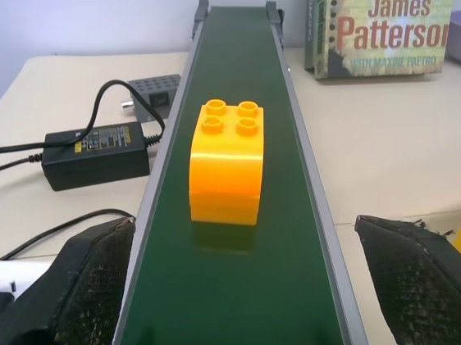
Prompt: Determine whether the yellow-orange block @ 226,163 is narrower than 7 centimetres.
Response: yes

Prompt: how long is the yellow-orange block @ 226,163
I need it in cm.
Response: Around 5.5 centimetres long.

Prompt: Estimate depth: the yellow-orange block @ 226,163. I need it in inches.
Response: That's 5.1 inches.

